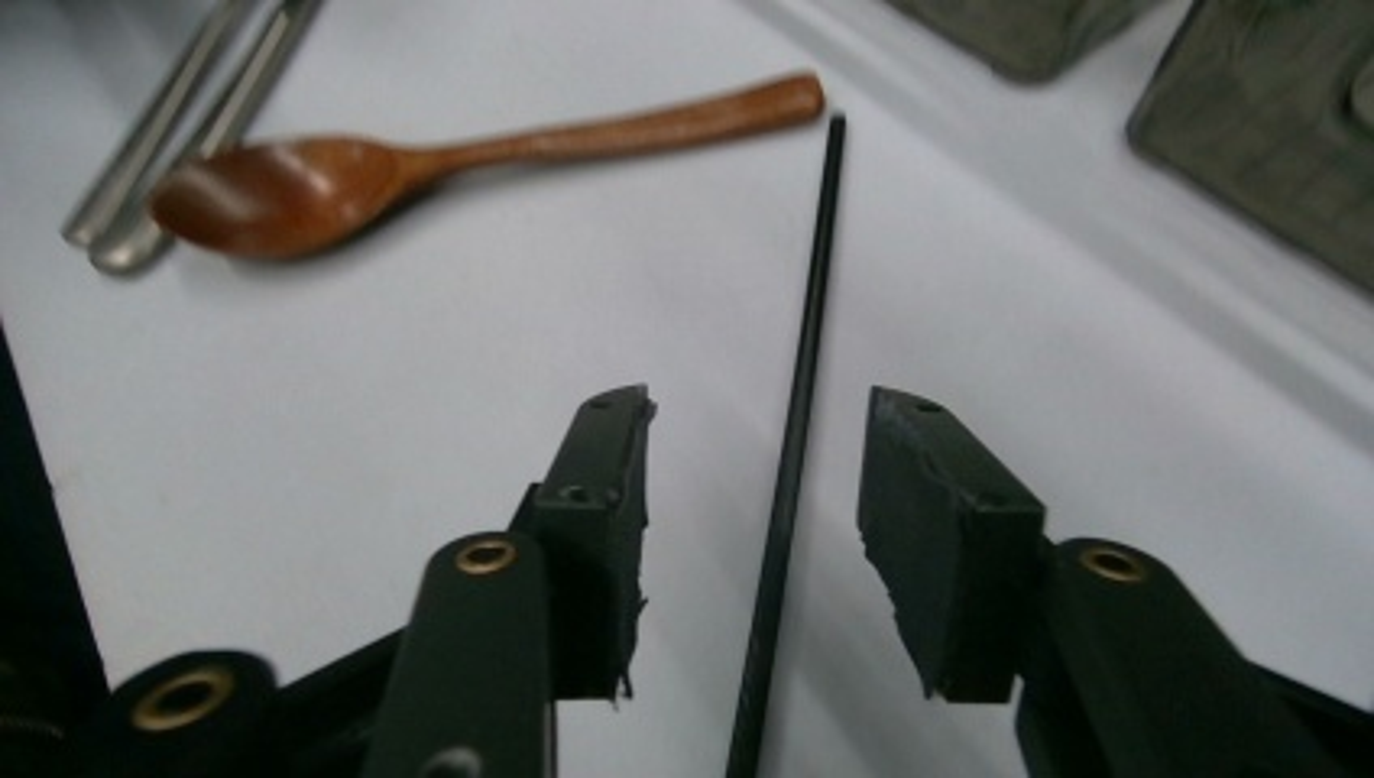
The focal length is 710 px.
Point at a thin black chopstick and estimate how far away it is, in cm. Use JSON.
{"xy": [746, 740], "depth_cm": 12.7}
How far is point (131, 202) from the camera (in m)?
0.213
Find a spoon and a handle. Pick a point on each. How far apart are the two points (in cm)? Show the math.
Spoon: at (270, 202), depth ≈ 18.8 cm
Handle: at (759, 108), depth ≈ 19.1 cm
Gap in the image plane ≈ 13.4 cm
Depth gap = 19.1 - 18.8 = 0.3 cm
Total distance = √(gap in the image plane² + depth gap²) = √(13.4² + 0.3²) = 13.4 cm
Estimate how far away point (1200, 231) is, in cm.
16.2
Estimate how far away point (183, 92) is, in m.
0.234
